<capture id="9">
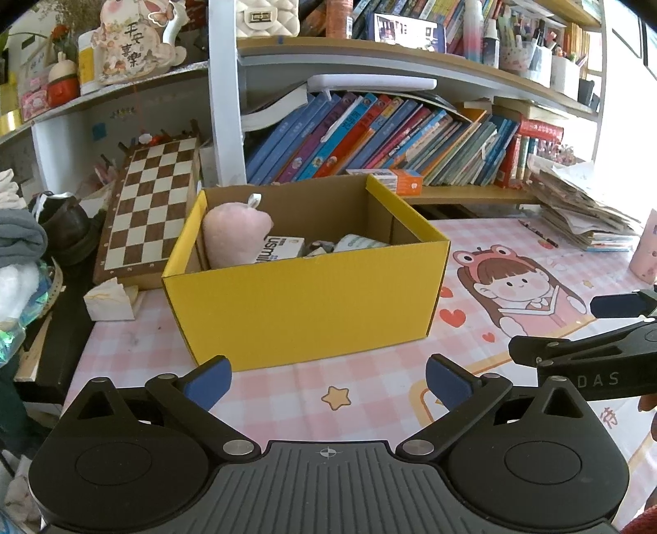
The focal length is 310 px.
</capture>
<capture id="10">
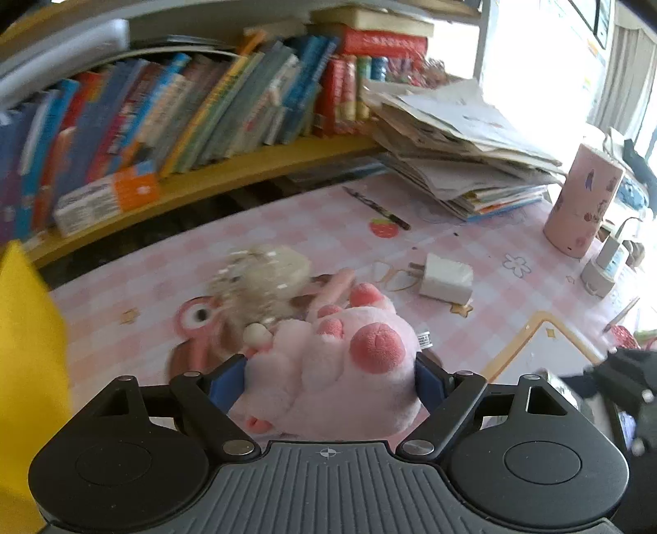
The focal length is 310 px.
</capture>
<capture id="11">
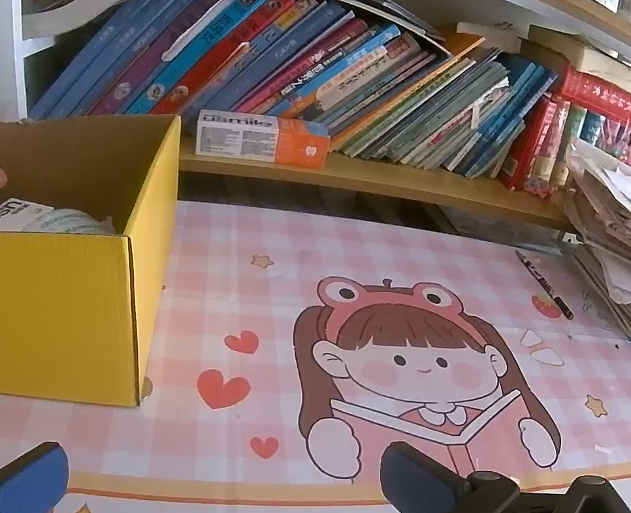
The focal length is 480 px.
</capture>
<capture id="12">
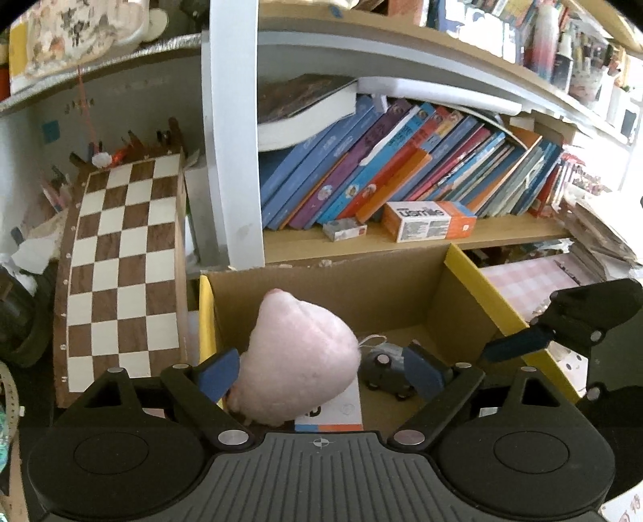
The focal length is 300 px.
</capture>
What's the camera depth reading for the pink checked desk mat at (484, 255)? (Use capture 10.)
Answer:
roughly 34.6 cm
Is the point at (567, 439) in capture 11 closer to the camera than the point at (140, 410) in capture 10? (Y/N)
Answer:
N
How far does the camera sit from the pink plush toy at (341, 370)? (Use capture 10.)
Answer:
roughly 11.5 cm
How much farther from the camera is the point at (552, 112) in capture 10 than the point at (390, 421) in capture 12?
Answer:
15.0 cm
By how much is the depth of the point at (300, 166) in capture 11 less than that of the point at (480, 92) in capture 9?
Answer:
10.0 cm
